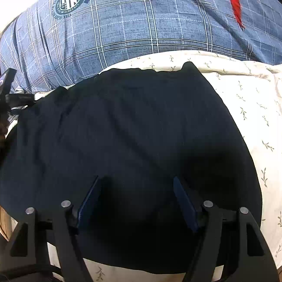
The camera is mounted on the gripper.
(1) The surface at (70, 70): more than 25 centimeters from the lens or not?
Solution: yes
(2) When you look at this picture and think about how far things are from the camera, which would you say is nearer, the surface at (53, 70) or the dark garment seen at (128, 134)?
Solution: the dark garment seen at (128, 134)
(3) Give me the depth of the surface at (188, 193). Answer in cm.
Solution: approximately 9.3 centimeters
